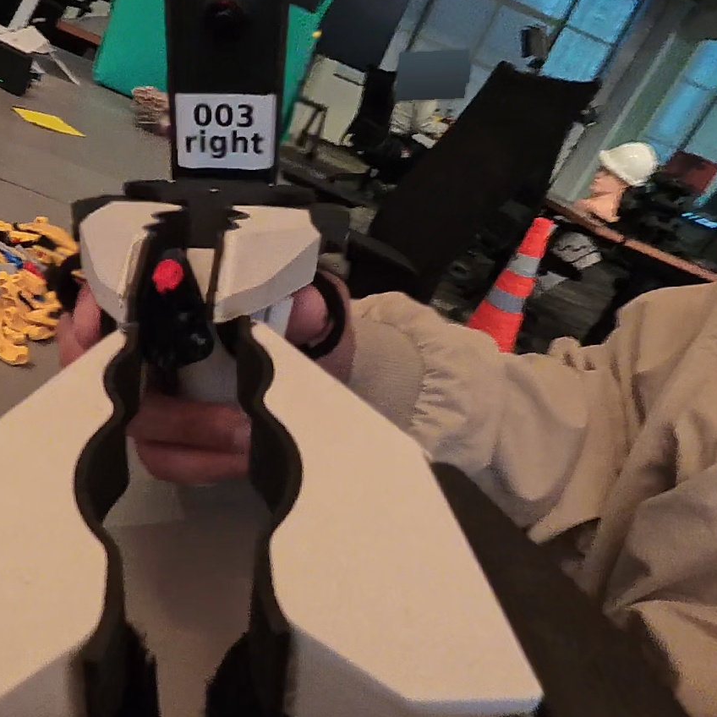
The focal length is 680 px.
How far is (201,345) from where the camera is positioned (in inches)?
5.62

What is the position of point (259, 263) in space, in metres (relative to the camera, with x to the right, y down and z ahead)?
(-0.025, -0.022, 0.162)

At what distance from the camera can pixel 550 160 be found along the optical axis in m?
1.256

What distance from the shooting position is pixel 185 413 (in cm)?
24.1

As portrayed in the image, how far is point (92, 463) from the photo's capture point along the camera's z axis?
8.9 centimetres

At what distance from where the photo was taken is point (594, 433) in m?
0.420

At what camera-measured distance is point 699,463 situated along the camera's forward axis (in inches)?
14.17

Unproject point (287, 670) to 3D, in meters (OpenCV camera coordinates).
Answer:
(-0.008, 0.033, 0.070)

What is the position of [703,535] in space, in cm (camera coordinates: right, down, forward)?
(14.6, 8.1, 34.6)

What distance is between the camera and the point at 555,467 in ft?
1.321

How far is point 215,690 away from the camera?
233 mm

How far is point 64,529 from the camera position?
3.01 inches
